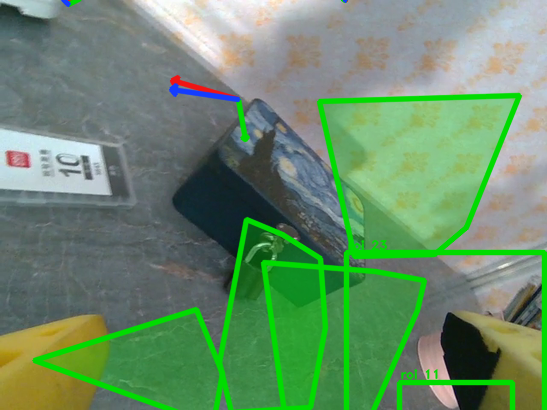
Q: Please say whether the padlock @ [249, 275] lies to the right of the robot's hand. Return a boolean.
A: False
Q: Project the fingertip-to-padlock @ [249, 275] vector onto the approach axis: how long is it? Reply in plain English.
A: About 15.5 cm along the axis.
